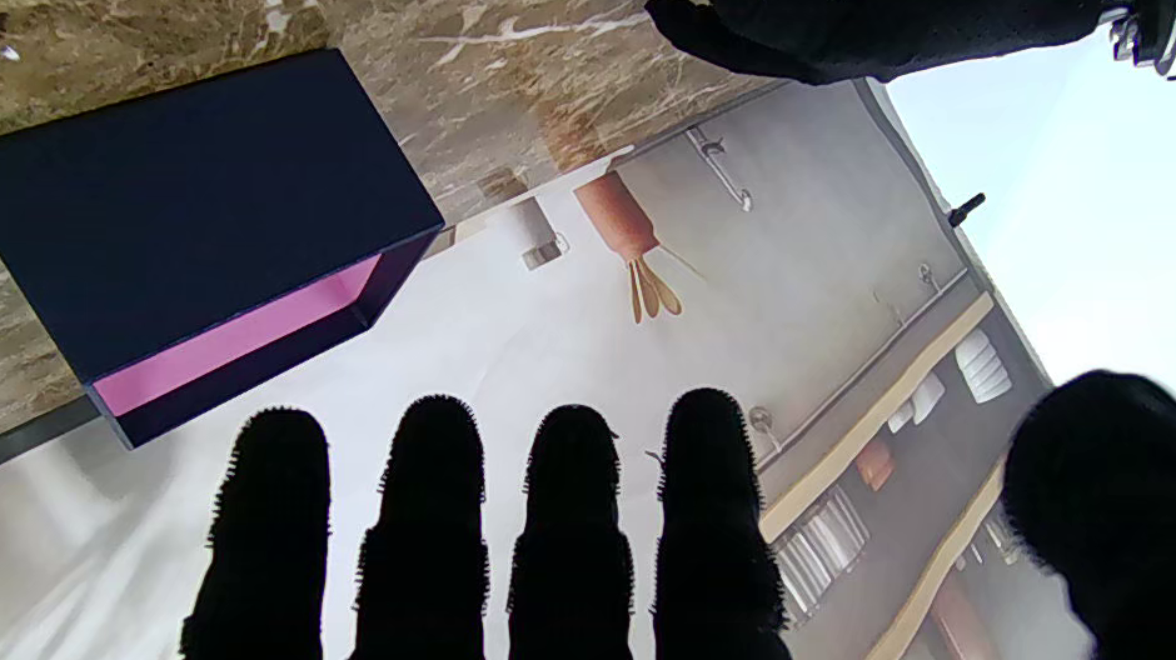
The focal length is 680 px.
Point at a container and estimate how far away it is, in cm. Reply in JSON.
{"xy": [187, 201], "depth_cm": 20.9}
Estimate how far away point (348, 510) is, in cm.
59.4
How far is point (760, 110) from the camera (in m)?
0.91
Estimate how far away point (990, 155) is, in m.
1.01
